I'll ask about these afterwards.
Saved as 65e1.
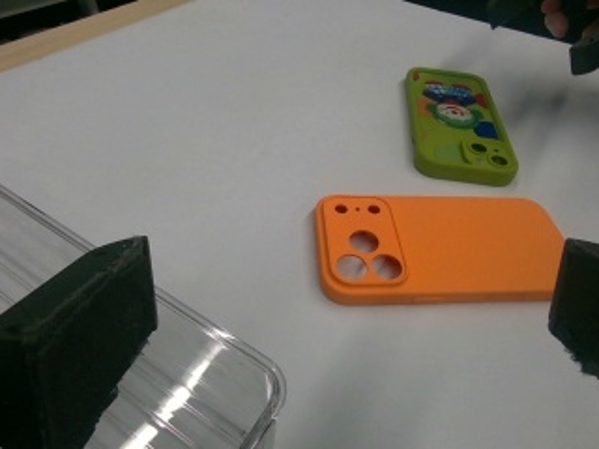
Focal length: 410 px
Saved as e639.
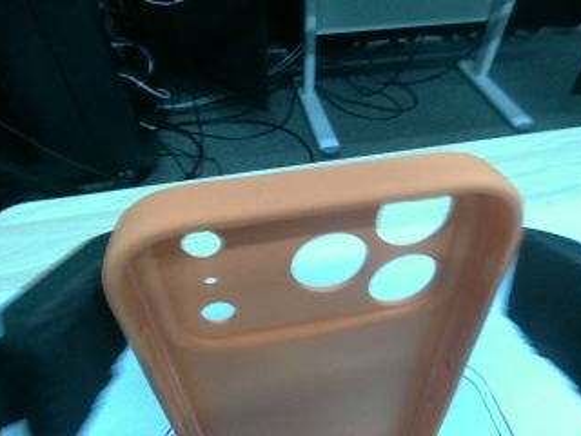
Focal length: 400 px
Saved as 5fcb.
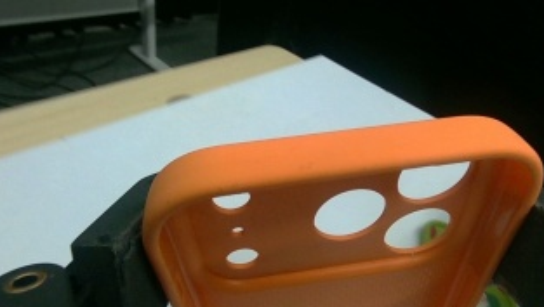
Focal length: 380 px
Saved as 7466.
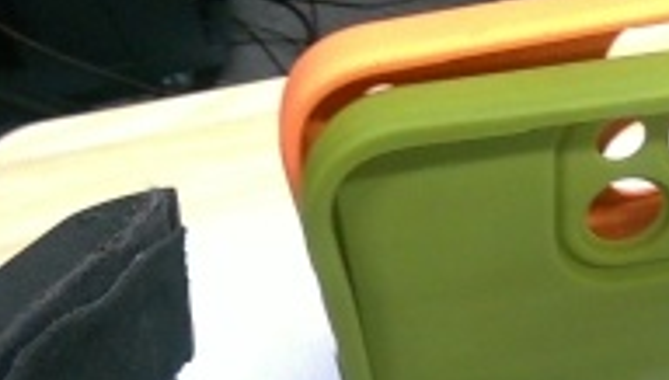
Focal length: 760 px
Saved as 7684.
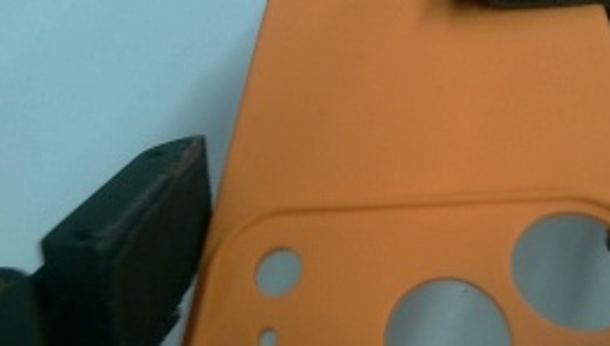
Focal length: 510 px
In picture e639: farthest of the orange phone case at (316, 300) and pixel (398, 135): pixel (398, 135)
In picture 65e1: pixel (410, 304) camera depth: 22 cm
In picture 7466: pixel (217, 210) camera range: 32 cm
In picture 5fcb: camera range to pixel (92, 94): 46 cm
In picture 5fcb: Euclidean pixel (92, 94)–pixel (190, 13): 211 cm
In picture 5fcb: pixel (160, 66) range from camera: 184 cm
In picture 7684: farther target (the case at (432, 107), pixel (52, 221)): pixel (52, 221)
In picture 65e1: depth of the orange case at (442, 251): 23 cm
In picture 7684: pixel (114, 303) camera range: 7 cm
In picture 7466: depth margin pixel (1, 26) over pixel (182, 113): 86 cm
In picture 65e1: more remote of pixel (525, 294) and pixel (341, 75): pixel (341, 75)
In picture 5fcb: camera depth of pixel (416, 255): 9 cm
